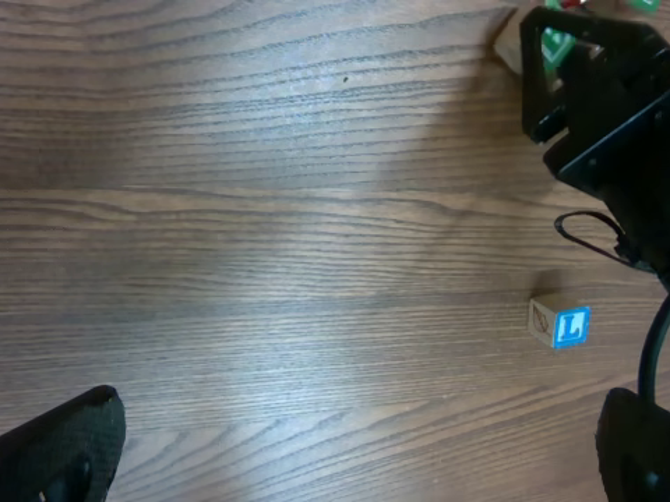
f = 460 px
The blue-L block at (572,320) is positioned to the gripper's right.
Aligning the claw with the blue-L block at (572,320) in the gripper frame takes 16 cm to the right and 12 cm down.
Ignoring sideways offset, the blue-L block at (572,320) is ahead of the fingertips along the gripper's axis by 21 cm.
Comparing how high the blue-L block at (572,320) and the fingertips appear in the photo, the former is higher.
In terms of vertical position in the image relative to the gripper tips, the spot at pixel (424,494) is further down.
